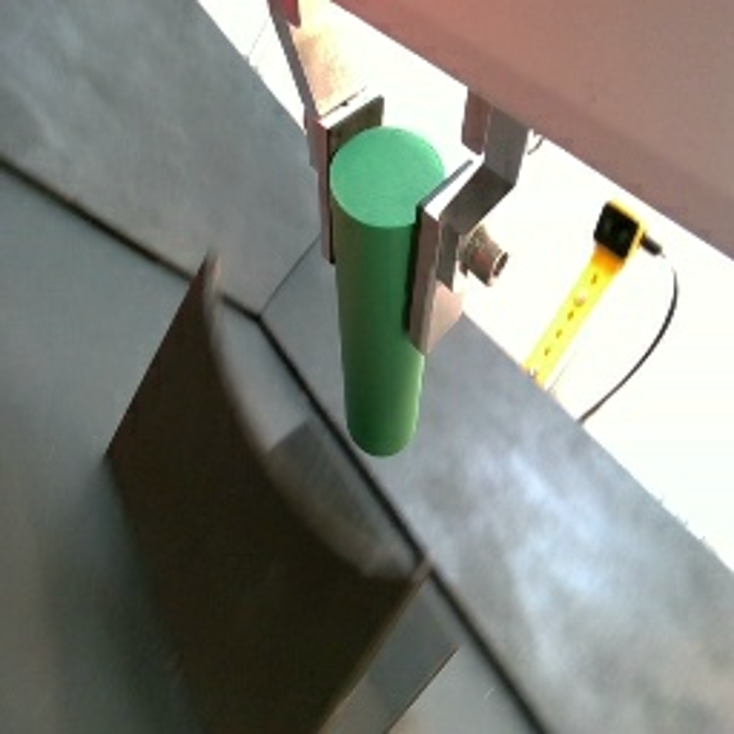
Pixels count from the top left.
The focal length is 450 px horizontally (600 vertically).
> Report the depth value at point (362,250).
It's roughly 11.9cm from the lens.
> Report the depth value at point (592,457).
It's roughly 39.8cm from the lens.
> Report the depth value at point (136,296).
It's roughly 30.6cm from the lens.
